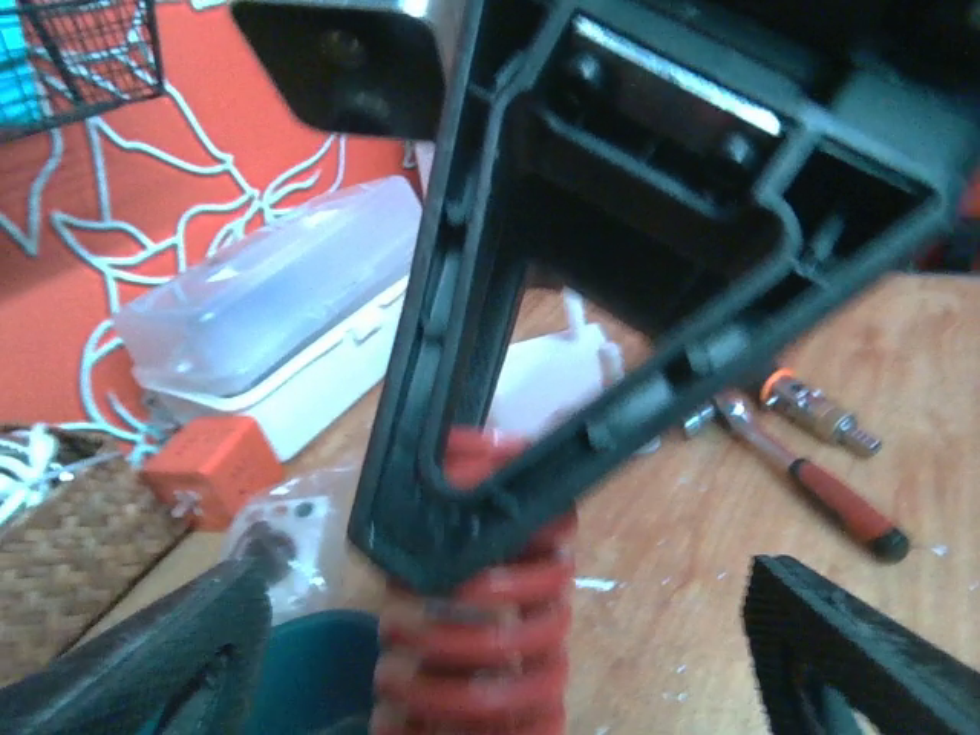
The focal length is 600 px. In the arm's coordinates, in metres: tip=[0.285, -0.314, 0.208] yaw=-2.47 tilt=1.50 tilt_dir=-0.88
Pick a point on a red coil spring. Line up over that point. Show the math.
Red coil spring: pixel (475, 662)
Spot straight below the gripper: (504, 584)
Gap right in the picture: about -0.001 m
Gap up in the picture: about -0.019 m
Picture right, in the arm's axes = (cos(yaw), sin(yaw)) = (cos(-2.47), sin(-2.47)) = (-0.783, -0.622)
Picture up, in the arm's axes = (-sin(yaw), cos(yaw)) = (0.622, -0.783)
Move = gap right * picture right + gap up * picture up = -0.001 * (-0.783, -0.622) + (-0.019) * (0.622, -0.783) = (-0.011, 0.015) m
Target = tip + move = (0.285, -0.314) + (-0.011, 0.015) = (0.274, -0.299) m
Length of the move = sqrt((-0.011)^2 + 0.015^2) = 0.019 m
Lined up before moving (within 0.02 m)? 0.019 < 0.02, so yes
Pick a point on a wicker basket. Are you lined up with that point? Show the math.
Wicker basket: pixel (77, 552)
Spot straight below the gripper: (504, 584)
Gap right in the picture: about -0.292 m
Gap up in the picture: about 0.184 m
Picture right, in the arm's axes = (cos(yaw), sin(yaw)) = (cos(-2.47), sin(-2.47)) = (-0.783, -0.622)
Picture up, in the arm's axes = (-sin(yaw), cos(yaw)) = (0.622, -0.783)
Move = gap right * picture right + gap up * picture up = -0.292 * (-0.783, -0.622) + 0.184 * (0.622, -0.783) = (0.343, 0.038) m
Target = tip + move = (0.285, -0.314) + (0.343, 0.038) = (0.628, -0.276) m
Length of the move = sqrt(0.343^2 + 0.038^2) = 0.345 m
Lined up (within 0.02 m)? 0.345 >= 0.02, so no
